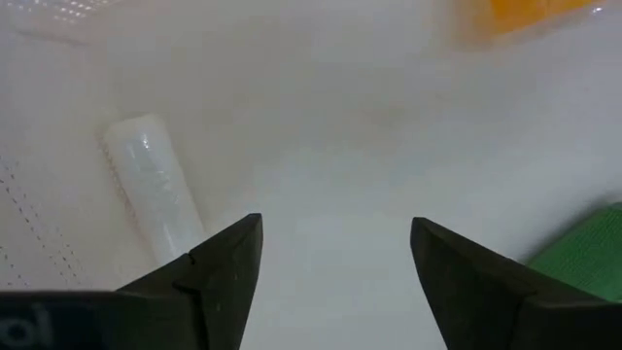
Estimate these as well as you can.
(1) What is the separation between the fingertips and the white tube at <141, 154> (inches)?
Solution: About 4.0 in
